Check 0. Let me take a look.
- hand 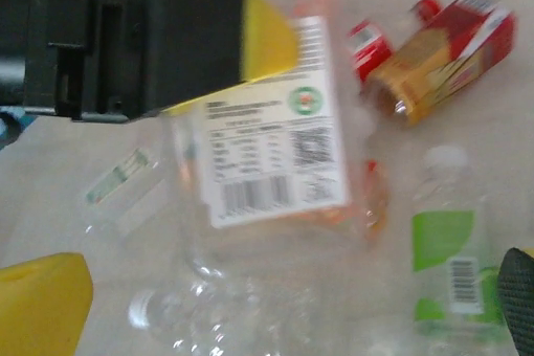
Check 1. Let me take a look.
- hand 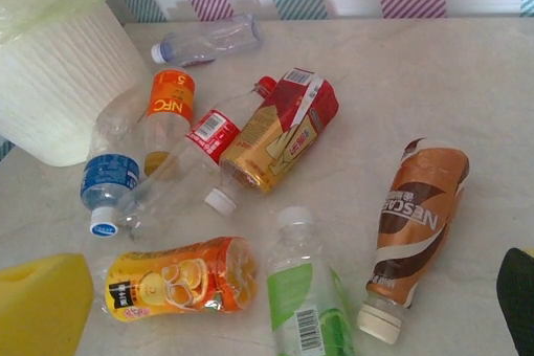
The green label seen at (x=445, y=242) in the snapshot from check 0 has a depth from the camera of 274mm.
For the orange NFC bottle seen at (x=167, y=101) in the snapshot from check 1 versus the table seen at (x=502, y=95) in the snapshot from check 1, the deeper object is the orange NFC bottle.
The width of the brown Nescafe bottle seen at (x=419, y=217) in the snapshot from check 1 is 47mm.
